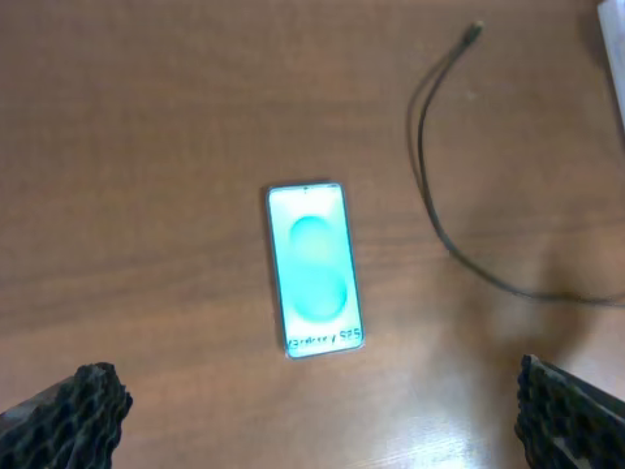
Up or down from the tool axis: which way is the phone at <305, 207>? down
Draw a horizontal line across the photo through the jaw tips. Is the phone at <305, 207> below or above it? above
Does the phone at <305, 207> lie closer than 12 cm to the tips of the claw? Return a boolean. false
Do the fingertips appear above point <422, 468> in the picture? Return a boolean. true
